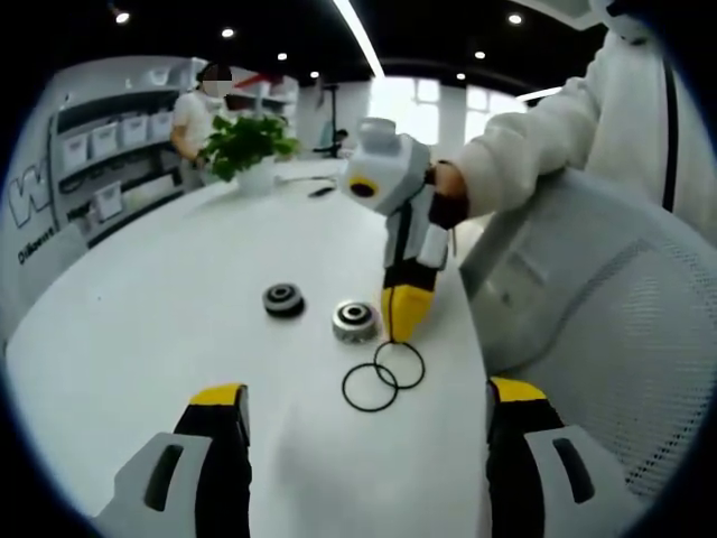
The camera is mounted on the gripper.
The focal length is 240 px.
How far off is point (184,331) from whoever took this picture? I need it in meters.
Roughly 0.202 m from the viewpoint.
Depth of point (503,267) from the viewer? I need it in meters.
The depth is 0.268 m.
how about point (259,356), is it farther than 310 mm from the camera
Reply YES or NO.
NO.
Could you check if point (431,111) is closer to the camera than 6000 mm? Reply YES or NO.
YES.
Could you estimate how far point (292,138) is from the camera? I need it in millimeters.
Roughly 683 mm from the viewpoint.
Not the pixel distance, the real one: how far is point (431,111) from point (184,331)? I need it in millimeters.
That's roughly 5124 mm.
